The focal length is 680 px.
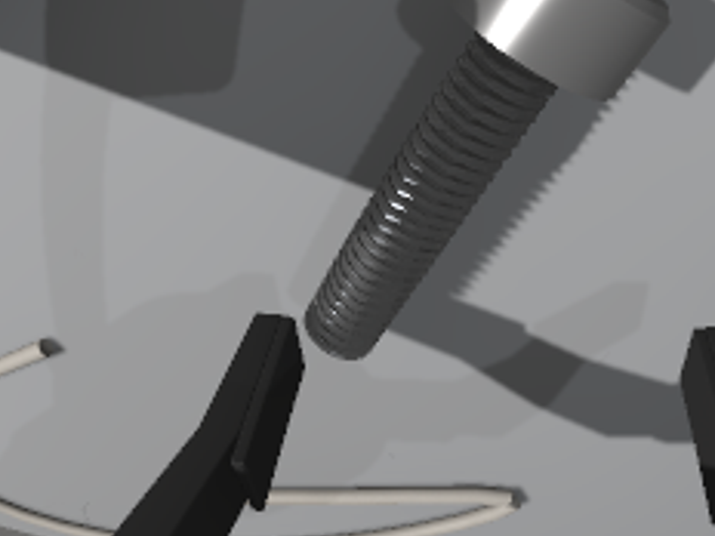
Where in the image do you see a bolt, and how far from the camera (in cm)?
[485, 106], 9.6 cm

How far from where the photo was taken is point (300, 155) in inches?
5.19

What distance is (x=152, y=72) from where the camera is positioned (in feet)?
0.412

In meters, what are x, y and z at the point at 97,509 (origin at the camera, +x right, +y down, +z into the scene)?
(-0.103, 0.092, 0.240)

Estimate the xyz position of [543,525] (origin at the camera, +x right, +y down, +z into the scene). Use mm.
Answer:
(57, 83, 201)

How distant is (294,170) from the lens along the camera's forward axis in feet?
0.441

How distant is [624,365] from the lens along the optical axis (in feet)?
0.502

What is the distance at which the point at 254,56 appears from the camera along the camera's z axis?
0.396 ft

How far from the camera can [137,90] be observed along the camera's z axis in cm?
12.9

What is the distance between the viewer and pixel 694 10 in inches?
3.94

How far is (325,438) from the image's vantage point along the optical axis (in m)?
0.186
